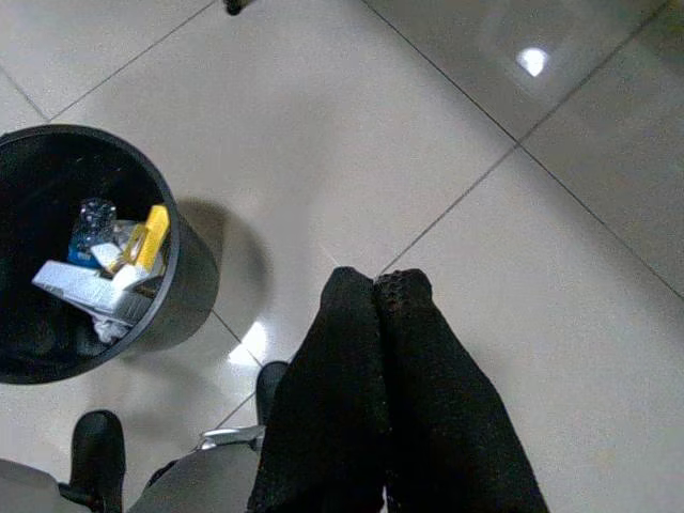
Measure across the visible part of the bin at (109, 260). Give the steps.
True size ≈ 21.6 cm
Edge pixels: (109, 134), (109, 358)
Size in pixels = 358 - 134 = 224 px
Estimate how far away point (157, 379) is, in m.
0.58
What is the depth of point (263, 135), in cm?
66.7
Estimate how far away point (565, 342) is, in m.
0.61
